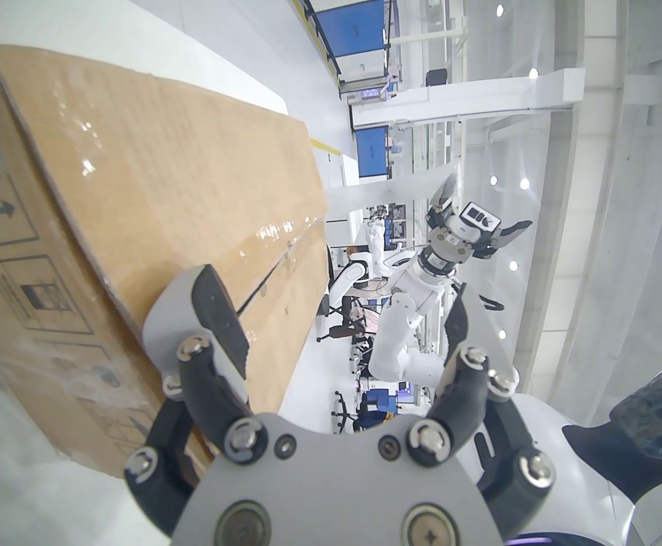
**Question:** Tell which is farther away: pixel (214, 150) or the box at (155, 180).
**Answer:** pixel (214, 150)

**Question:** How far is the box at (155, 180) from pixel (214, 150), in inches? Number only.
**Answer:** 1.9

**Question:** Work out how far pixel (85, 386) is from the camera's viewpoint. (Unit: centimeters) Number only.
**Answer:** 10.7

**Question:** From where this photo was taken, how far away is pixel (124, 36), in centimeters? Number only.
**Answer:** 22.9

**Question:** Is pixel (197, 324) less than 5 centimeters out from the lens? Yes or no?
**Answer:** No

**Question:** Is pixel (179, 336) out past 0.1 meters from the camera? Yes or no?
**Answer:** No

